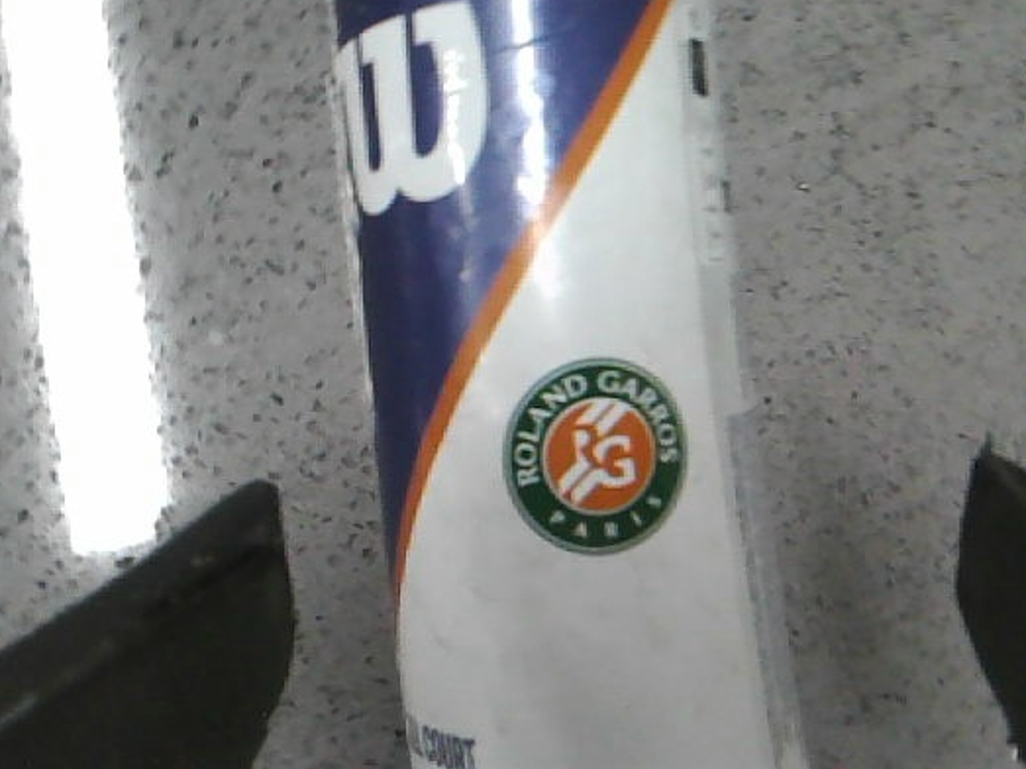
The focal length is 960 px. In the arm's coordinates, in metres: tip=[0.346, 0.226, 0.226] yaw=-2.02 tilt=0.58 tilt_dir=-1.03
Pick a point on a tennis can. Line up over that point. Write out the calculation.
Tennis can: pixel (589, 615)
Going straight down, the gripper lands at: (554, 512)
Error right in the picture ≈ 0.006 m
Error up in the picture ≈ -0.016 m
Picture right, in the arm's axes = (cos(yaw), sin(yaw)) = (cos(-2.02), sin(-2.02)) = (-0.434, -0.901)
Picture up, in the arm's axes = (-sin(yaw), cos(yaw)) = (0.901, -0.434)
Move = error right × picture right + error up × picture up = 0.006 × (-0.434, -0.901) + (-0.016) × (0.901, -0.434) = (-0.017, 0.002) m
Target = tip + move = (0.346, 0.226) + (-0.017, 0.002) = (0.329, 0.228) m
Length of the move = √((-0.017)² + 0.002²) = 0.017 m
Lined up before the move (within 0.02 m)? 0.017 < 0.02, so yes
